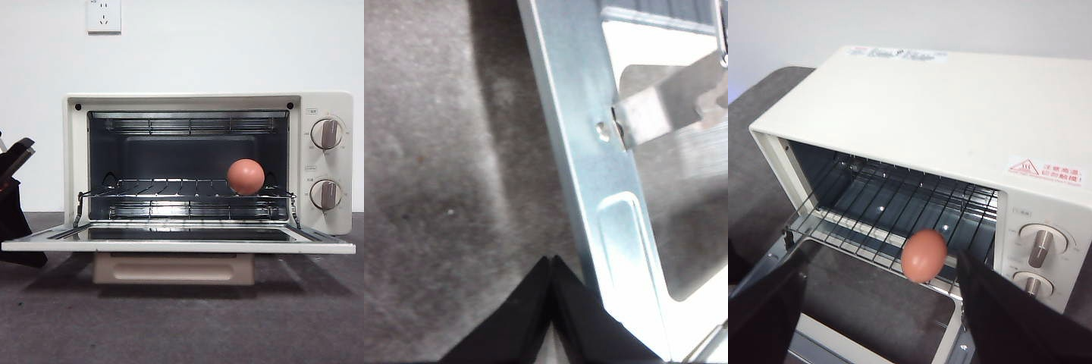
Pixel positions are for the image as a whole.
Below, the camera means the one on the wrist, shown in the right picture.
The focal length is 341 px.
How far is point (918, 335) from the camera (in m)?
0.393
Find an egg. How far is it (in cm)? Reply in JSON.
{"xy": [924, 257], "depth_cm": 33.8}
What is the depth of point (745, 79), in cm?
110.5
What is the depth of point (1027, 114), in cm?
31.4
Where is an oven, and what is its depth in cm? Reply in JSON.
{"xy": [959, 106], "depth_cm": 34.5}
